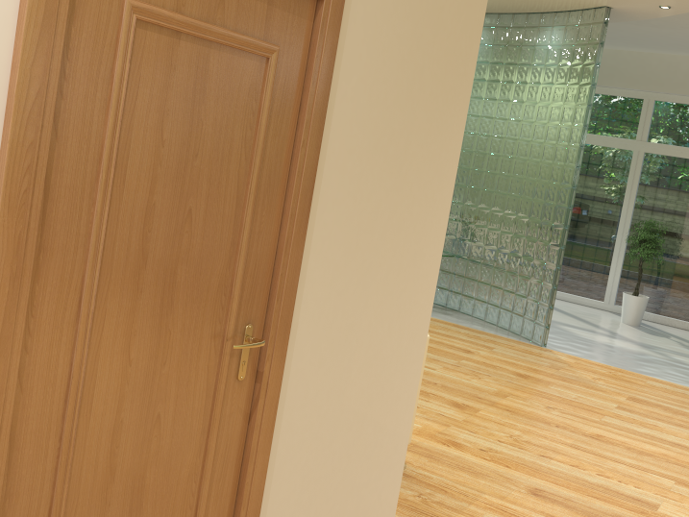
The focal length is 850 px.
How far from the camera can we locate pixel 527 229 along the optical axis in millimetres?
8856

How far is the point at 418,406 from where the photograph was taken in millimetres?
5790

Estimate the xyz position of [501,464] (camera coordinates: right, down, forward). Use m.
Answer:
(0.89, 1.17, 4.93)

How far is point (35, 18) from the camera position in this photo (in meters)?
1.48

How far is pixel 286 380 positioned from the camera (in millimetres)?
2518

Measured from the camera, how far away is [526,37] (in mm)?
9034

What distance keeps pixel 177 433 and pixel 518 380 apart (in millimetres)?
5199

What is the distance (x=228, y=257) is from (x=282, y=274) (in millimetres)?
229

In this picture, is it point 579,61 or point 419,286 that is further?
point 579,61

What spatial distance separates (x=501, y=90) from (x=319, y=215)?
723cm

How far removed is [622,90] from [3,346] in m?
11.1

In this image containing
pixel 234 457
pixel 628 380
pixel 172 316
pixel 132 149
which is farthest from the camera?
pixel 628 380

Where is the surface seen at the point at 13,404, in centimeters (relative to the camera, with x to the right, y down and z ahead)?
(-64, 28, 167)

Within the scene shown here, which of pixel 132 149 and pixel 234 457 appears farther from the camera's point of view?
pixel 234 457

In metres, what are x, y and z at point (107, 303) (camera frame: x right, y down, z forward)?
(-0.51, 0.09, 1.83)

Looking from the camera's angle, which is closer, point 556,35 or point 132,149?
point 132,149

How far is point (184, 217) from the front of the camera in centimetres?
198

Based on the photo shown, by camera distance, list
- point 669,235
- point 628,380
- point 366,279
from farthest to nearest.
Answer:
point 669,235 > point 628,380 > point 366,279

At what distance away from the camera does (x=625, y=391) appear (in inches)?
284

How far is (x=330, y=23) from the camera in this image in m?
2.28

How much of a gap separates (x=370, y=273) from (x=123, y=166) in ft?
3.98

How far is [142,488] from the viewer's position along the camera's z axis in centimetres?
207

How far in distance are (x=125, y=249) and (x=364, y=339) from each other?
1.23m
